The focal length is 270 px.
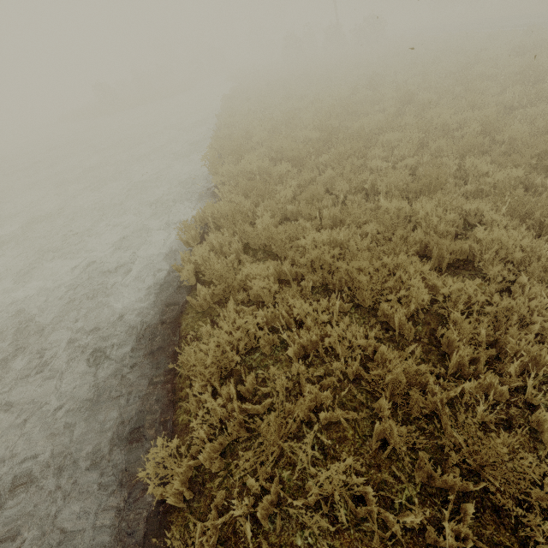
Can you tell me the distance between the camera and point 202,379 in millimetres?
3164

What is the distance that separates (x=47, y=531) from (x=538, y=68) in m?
15.4

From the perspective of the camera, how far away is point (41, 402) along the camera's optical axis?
145 inches

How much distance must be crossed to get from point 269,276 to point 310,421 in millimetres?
2088

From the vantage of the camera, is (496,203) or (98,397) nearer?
(98,397)

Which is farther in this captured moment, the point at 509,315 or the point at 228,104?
the point at 228,104

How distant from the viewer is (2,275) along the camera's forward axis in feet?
21.9

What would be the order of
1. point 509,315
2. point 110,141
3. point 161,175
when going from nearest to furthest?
point 509,315, point 161,175, point 110,141

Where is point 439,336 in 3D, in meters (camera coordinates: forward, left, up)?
(3.22, -1.95, -0.74)

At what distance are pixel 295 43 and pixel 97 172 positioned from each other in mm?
29520

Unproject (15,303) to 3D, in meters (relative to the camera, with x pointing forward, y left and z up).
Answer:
(5.60, 5.28, -0.60)

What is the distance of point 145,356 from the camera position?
3881 mm

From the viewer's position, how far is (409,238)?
12.6 ft

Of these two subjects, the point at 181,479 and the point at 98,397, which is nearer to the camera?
the point at 181,479

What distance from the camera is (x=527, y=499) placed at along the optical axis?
2.09 meters

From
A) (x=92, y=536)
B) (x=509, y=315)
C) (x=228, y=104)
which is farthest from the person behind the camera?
(x=228, y=104)

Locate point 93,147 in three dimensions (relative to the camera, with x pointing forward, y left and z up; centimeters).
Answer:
(1692, 1113, 780)

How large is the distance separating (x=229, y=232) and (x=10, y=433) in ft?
13.4

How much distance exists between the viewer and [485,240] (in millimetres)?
3676

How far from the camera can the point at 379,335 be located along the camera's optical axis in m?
3.32
